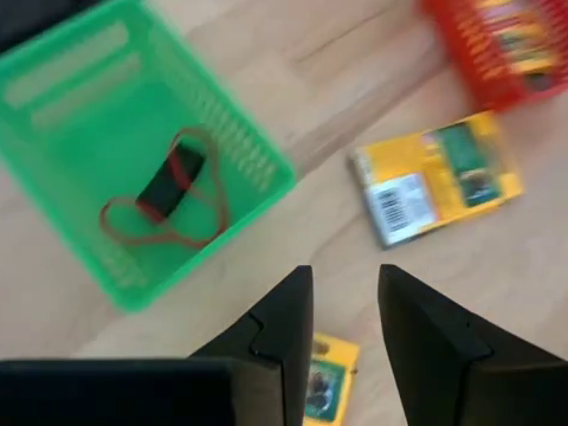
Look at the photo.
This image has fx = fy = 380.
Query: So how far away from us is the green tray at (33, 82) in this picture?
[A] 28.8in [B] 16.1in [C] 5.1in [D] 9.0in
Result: D
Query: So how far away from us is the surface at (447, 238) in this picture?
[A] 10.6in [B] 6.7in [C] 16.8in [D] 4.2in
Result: A
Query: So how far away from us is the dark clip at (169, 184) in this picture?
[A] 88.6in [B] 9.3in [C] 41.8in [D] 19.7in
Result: B
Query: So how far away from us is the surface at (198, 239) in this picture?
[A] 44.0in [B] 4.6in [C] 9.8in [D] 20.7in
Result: C
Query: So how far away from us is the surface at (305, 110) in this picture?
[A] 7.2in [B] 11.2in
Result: B
